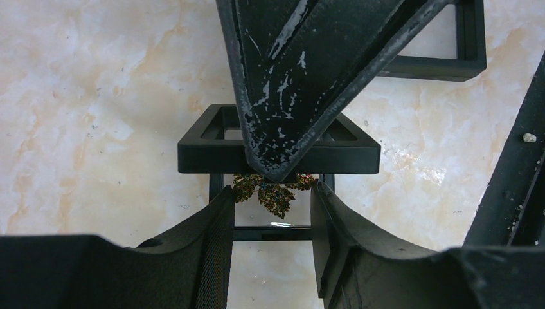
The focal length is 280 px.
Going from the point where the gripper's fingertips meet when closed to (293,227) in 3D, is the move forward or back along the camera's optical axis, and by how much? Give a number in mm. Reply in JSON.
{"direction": "forward", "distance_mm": 30}

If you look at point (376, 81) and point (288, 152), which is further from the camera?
point (376, 81)

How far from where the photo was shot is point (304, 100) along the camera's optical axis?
0.076 m

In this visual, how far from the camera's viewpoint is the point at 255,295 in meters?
0.180

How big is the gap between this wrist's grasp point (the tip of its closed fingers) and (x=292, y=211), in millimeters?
44

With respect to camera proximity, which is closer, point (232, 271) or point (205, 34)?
point (232, 271)

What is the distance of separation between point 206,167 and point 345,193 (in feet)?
0.404

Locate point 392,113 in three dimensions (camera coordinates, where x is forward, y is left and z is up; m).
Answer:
(0.198, -0.082, 0.029)

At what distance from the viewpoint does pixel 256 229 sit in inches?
6.92

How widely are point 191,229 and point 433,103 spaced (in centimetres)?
18.9

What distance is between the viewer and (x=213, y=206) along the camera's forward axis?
0.111m

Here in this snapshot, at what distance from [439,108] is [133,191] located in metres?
0.224

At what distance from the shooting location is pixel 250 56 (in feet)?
0.238

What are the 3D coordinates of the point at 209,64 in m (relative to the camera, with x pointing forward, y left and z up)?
(0.204, 0.050, 0.066)

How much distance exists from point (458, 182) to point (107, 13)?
0.287 metres

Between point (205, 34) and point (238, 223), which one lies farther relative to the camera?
point (205, 34)

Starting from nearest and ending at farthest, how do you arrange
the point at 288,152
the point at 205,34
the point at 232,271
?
the point at 288,152
the point at 232,271
the point at 205,34

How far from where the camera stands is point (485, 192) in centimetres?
19.2

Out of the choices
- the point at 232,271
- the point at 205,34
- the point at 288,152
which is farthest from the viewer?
the point at 205,34

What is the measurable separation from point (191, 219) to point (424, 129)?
0.564 ft

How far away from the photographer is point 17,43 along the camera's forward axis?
20.7cm

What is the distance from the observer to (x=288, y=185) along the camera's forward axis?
0.143m

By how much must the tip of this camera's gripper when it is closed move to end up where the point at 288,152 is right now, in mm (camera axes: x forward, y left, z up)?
(-67, -3, 20)

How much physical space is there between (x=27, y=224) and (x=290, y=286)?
18.3 centimetres

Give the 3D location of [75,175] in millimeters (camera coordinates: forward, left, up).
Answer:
(192, 141, -15)

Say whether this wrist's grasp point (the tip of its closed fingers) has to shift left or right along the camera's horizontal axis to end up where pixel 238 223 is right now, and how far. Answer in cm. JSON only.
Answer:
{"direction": "left", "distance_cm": 2.6}

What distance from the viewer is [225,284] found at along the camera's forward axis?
11.5 centimetres
